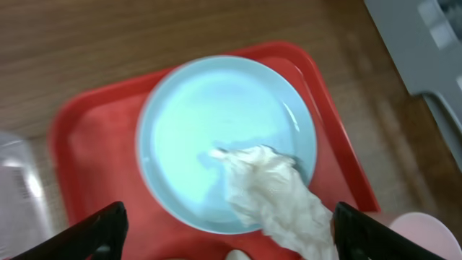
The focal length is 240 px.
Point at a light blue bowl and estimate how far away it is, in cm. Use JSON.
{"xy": [225, 105], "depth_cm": 26.7}
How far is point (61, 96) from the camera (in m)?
0.246
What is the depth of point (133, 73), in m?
0.263
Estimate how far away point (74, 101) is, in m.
0.233
